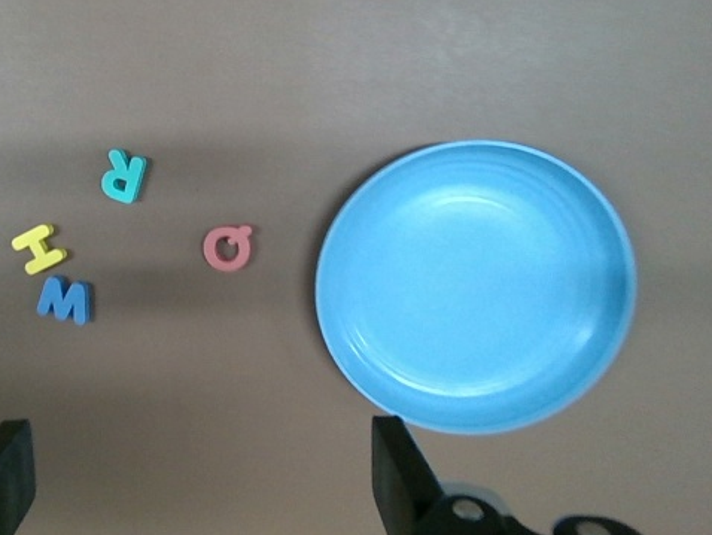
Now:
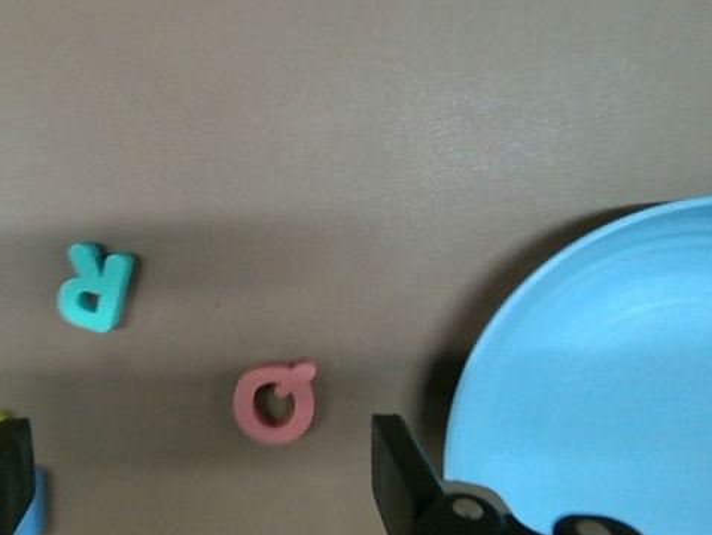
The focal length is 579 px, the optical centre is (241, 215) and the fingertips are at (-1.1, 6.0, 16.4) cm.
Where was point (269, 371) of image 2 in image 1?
[225, 229]
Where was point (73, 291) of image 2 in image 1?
[111, 178]
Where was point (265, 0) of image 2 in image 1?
out of view
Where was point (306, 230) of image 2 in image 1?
[250, 146]
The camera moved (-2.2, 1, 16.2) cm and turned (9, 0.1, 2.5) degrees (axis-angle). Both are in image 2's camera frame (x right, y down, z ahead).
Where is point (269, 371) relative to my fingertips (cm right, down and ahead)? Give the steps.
Match in image 1: (225, 229)
Lens distortion: small
With the camera's turn undone = (225, 229) rotated by (-9, -0.1, -2.5) degrees = (226, 322)
Shift in y = 322 − 371 = -49 px
Pixels from centre = 322 − 215 = 107 px
Depth = (focal length × move down − pixels from centre × move ahead) ÷ shift = (579 × 1 − 107 × 16.2) ÷ (-49) = (579 − 1733.4) ÷ (-49) = -1154.4 ÷ (-49) = 23.6 cm
Right of the camera = (x − centre x) × depth ÷ focal length = (269 − 241) × 23.6 ÷ 579 = 1.1 cm
Down from the camera = (y − centre y) × depth ÷ focal length = (371 − 215) × 23.6 ÷ 579 = 6.4 cm
From the fingertips = (right, down, depth) − fingertips = (1.1, 6.4, 23.6) − (-1.1, 6.0, 16.4) = (2.2, 0.4, 7.2) cm
Between the fingers? no
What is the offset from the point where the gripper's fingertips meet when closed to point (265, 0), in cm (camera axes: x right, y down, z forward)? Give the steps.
Match in image 1: out of view, so can't triangulate
Depth by eye ≈ 23.6 cm
Right of the camera = (x − centre x) × depth ÷ focal length = (265 − 241) × 23.6 ÷ 579 = 1.0 cm
Down from the camera = (y − centre y) × depth ÷ focal length = (0 − 215) × 23.6 ÷ 579 = -8.8 cm
From the fingertips = (right, down, depth) − fingertips = (1.0, -8.8, 23.6) − (-1.1, 6.0, 16.4) = (2.1, -14.8, 7.2) cm
Between the fingers? no
